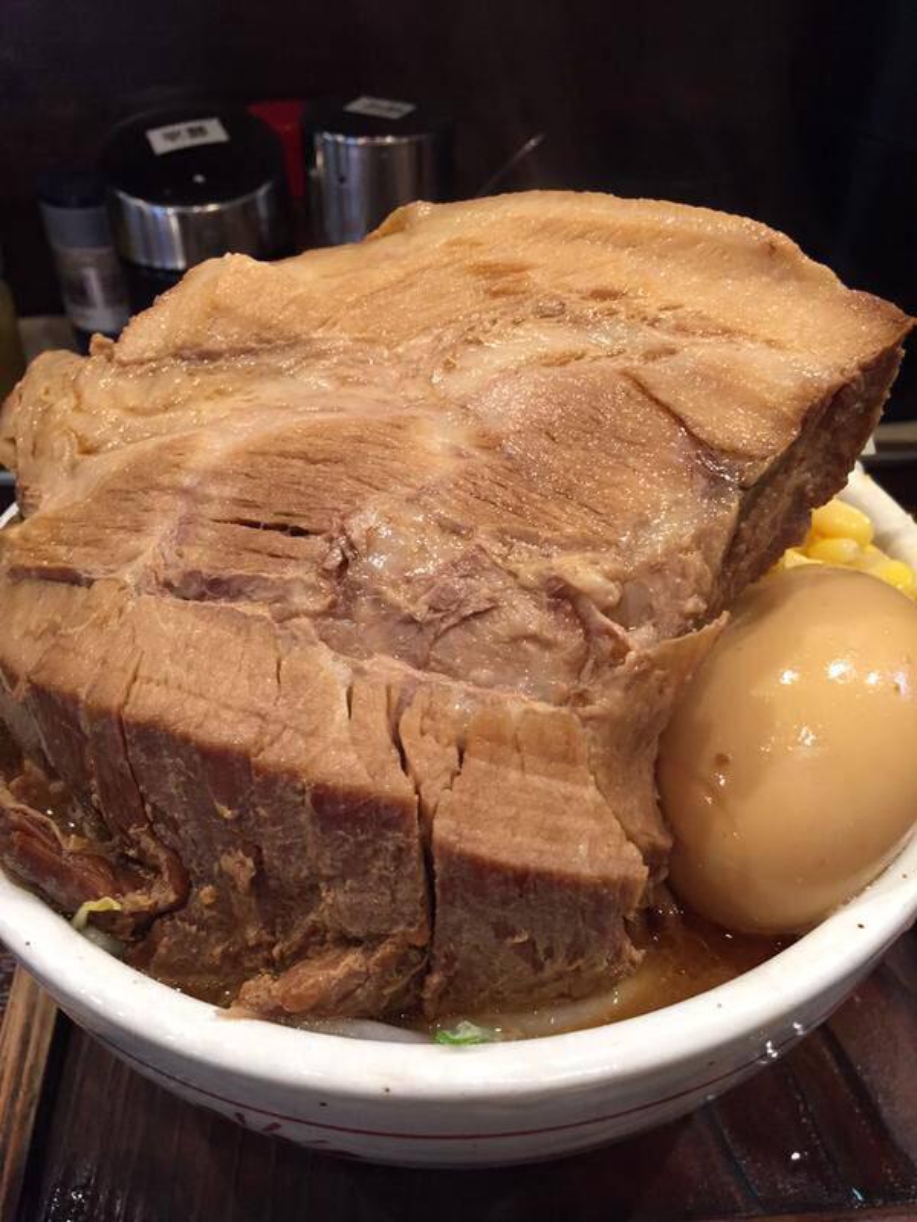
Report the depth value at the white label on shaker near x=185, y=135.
28.3 in
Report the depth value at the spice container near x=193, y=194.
27.7 in
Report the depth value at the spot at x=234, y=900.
16.5 in
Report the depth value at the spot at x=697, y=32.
28.7 in
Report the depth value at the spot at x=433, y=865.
16.0 in
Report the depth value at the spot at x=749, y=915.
17.3 in
